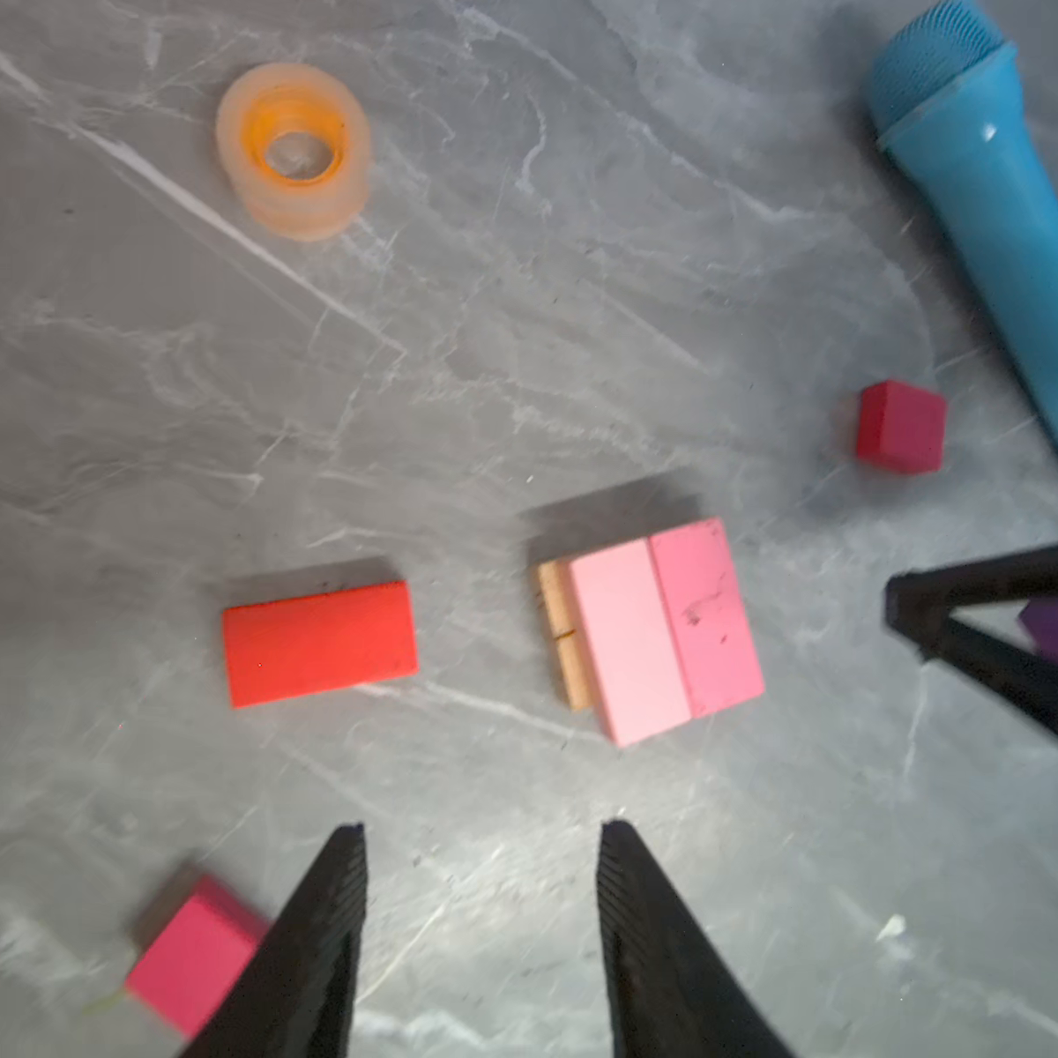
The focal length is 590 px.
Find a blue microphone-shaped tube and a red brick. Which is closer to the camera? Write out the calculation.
Blue microphone-shaped tube: pixel (1024, 265), depth: about 25.1 cm
Red brick: pixel (321, 642), depth: about 19.4 cm
Depths: 19.4 < 25.1
Answer: red brick
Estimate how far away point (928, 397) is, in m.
0.252
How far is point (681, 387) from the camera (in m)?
0.246
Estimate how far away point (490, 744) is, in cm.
21.7
